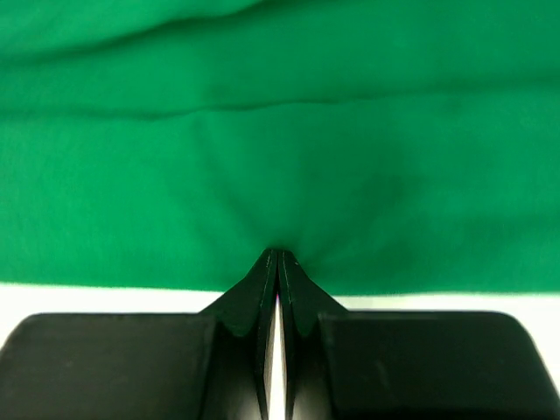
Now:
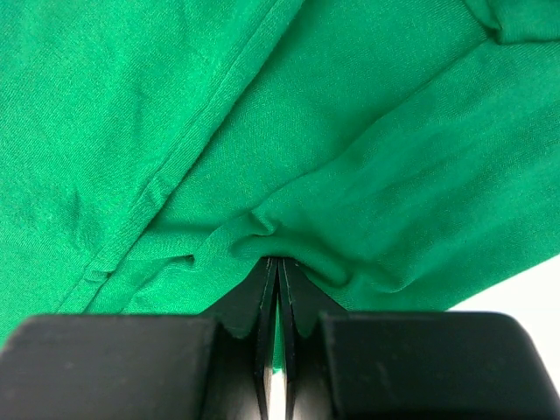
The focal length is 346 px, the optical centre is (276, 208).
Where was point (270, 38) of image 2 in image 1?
out of view
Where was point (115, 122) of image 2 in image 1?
out of view
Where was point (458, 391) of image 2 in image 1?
on the gripper
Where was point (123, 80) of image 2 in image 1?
out of view
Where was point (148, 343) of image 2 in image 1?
on the gripper
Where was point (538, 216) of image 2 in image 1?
out of view
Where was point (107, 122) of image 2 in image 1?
out of view
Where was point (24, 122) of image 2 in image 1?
out of view
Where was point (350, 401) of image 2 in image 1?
on the gripper
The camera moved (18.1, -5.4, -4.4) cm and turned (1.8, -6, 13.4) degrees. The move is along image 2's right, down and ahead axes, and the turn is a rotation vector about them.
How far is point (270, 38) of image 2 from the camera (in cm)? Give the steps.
Same point in image 1: out of view, so can't triangulate
Estimated depth ≈ 11.0 cm
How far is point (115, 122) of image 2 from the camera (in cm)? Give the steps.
Same point in image 1: out of view, so can't triangulate
Estimated depth ≈ 13.0 cm
